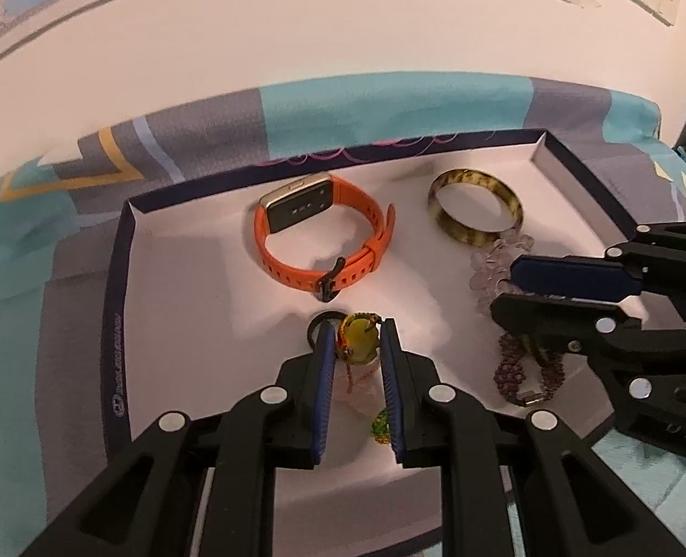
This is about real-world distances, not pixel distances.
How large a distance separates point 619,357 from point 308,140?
229mm

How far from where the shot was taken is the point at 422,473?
4.54 inches

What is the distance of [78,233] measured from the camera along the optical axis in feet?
0.581

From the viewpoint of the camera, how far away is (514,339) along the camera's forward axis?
5.58 inches

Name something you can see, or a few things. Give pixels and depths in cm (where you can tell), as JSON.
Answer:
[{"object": "orange watch", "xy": [322, 236], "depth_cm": 17.9}, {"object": "white tray", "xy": [177, 275], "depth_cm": 16.3}, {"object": "yellow-green woven ring", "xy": [359, 338]}, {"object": "black ring", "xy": [318, 320]}, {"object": "tortoiseshell bangle", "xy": [474, 213]}]

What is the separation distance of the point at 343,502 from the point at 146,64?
10.60 inches

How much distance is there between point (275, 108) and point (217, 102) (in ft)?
0.136

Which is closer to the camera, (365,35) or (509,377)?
(509,377)

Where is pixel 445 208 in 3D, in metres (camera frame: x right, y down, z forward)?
(0.063, -0.042, 0.194)

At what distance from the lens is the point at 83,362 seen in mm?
132

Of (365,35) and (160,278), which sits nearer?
(160,278)

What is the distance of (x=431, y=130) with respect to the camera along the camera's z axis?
25.3cm

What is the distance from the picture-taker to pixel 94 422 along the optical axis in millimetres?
117

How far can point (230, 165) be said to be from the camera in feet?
0.744

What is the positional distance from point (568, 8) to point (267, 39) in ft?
0.980

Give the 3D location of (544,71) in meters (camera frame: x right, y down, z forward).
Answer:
(0.210, -0.209, 0.252)

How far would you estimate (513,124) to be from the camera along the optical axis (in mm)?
272

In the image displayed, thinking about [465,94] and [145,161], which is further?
[465,94]
